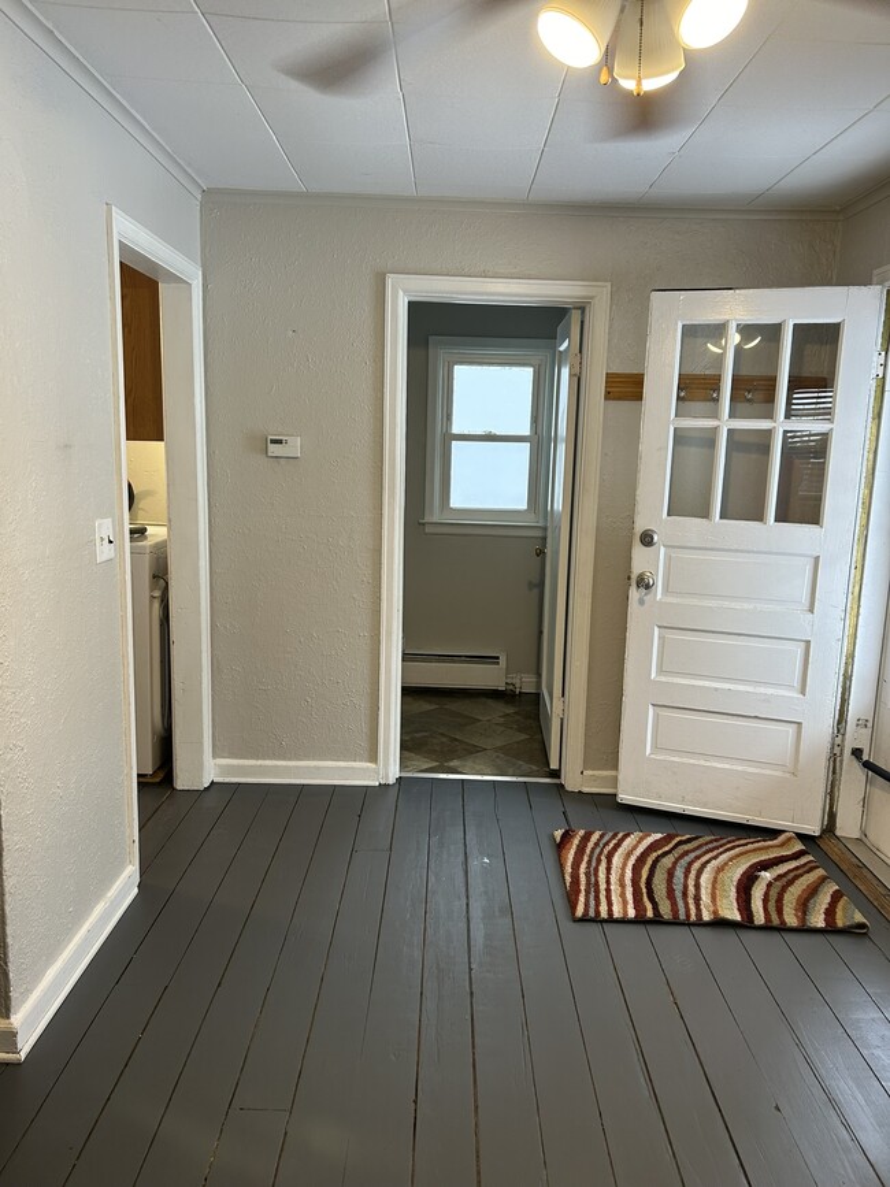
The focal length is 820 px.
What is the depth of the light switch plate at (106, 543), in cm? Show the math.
Endpoints: (104, 519), (106, 562)
Actual size ≈ 12.0 cm
Size in the image = √((106 - 104)² + (562 - 519)²) = 43 px
Distance from the camera = focal length × actual size / size in the image = 820 × 12.0 / 43 = 228.8 cm
